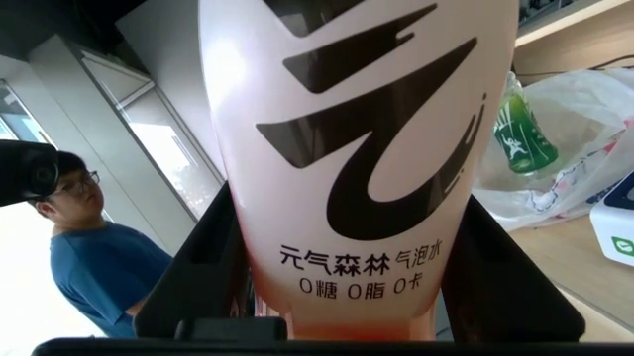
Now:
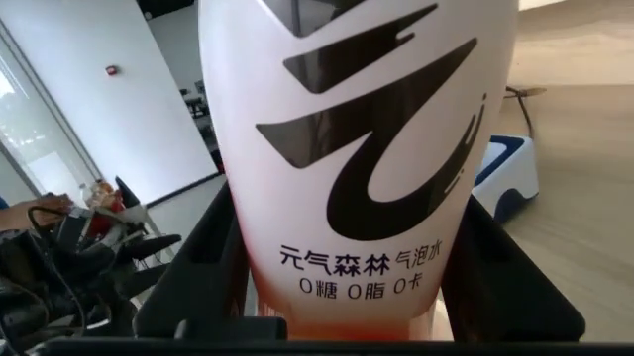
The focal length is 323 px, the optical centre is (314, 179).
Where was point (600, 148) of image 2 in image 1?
out of view
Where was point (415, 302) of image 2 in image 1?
on the gripper
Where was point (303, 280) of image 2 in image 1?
moved
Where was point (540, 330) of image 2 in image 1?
on the gripper
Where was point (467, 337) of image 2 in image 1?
on the gripper
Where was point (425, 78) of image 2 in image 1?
on the gripper
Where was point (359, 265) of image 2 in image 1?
moved
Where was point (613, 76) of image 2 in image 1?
out of view
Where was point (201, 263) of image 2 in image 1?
on the gripper
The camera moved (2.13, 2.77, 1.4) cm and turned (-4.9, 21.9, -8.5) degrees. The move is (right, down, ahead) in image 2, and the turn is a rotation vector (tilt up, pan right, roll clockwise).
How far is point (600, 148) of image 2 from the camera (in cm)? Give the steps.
Match in image 1: out of view, so can't triangulate
Estimated depth: about 37.1 cm
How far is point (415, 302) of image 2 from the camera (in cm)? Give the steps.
Match in image 1: it moves with the camera, so can't triangulate
Estimated depth: about 8.2 cm
